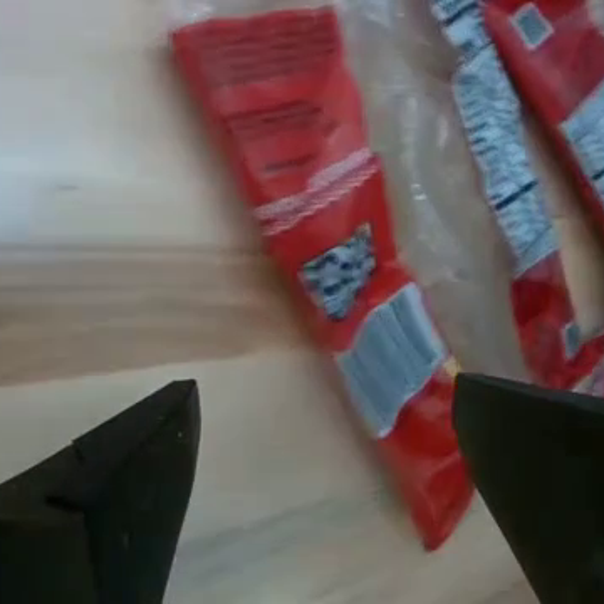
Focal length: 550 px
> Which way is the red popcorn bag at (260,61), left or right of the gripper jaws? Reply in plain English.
Relative to the gripper, the red popcorn bag at (260,61) is on the left.
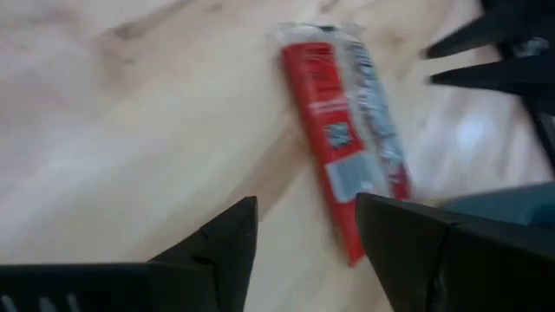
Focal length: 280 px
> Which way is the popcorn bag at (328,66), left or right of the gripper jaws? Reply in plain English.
Relative to the gripper, the popcorn bag at (328,66) is on the right.
